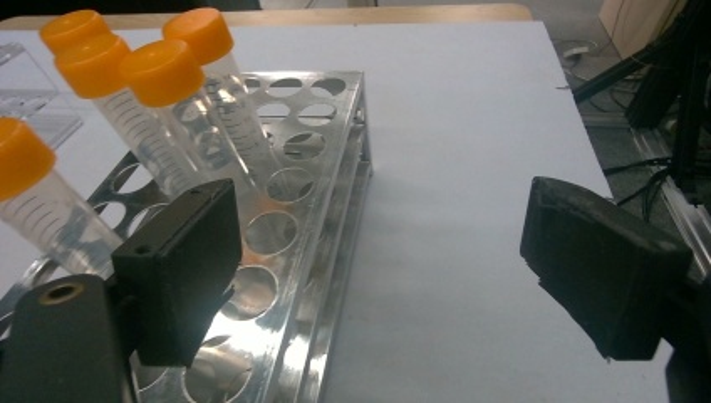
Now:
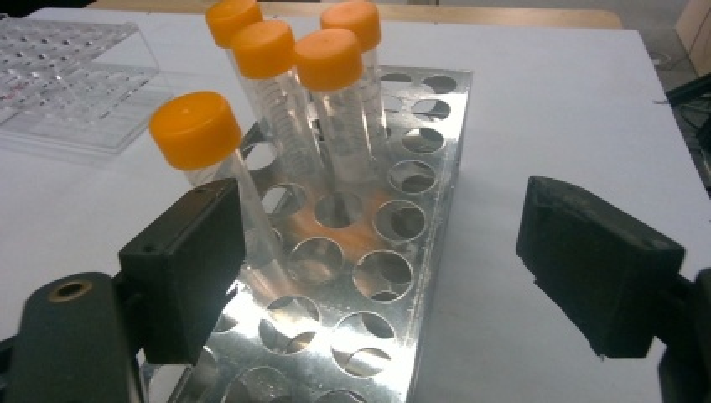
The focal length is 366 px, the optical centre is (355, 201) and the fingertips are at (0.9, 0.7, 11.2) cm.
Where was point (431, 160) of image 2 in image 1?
[311, 166]
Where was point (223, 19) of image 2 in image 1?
[59, 35]
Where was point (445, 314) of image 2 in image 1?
[354, 319]
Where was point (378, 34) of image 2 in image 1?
[228, 42]
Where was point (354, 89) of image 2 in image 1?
[207, 101]
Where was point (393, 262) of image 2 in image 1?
[266, 277]
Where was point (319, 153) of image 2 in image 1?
[196, 170]
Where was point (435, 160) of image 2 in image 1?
[314, 166]
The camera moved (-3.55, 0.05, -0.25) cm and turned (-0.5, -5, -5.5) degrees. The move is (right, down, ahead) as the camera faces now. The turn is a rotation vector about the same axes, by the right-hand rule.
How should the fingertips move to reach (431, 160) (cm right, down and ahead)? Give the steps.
Same point in image 1: (311, 166)
Lens distortion: small
Corrected for the turn = (311, 166) rotated by (0.5, 5, 5.5) degrees = (347, 160)
Parallax in x = 347 − 431 = -84 px
Pixels from centre = 347 − 355 = -8 px
Depth = (focal length × move right − pixels from centre × move ahead) / parallax = (366 × (-3.55) − (-8) × (-0.25)) / (-84) = (-1299.3 − 2) / (-84) = -1301.3 / (-84) = 15.5 cm
Right of the camera = (x − centre x) × depth / focal length = (431 − 355) × 15.5 / 366 = 3.2 cm
Down from the camera = (y − centre y) × depth / focal length = (160 − 201) × 15.5 / 366 = -1.7 cm
Offset = (right, down, depth) − fingertips = (3.2, -1.7, 15.5) − (0.9, 0.7, 11.2) = (2.3, -2.4, 4.3) cm
Would the fingertips close on that exact spot? no
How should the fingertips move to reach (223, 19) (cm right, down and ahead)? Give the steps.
Same point in image 1: (59, 35)
Lens distortion: small
Corrected for the turn = (59, 35) rotated by (0.5, 5, 5.5) degrees = (123, 17)
Parallax in x = 123 − 223 = -100 px
Pixels from centre = 123 − 355 = -232 px
Depth = (focal length × move right − pixels from centre × move ahead) / parallax = (366 × (-3.55) − (-232) × (-0.25)) / (-100) = (-1299.3 − 58) / (-100) = -1357.3 / (-100) = 13.6 cm
Right of the camera = (x − centre x) × depth / focal length = (223 − 355) × 13.6 / 366 = -4.9 cm
Down from the camera = (y − centre y) × depth / focal length = (19 − 201) × 13.6 / 366 = -6.8 cm
Offset = (right, down, depth) − fingertips = (-4.9, -6.8, 13.6) − (0.9, 0.7, 11.2) = (-5.8, -7.5, 2.4) cm
Would the fingertips close on that exact spot? no
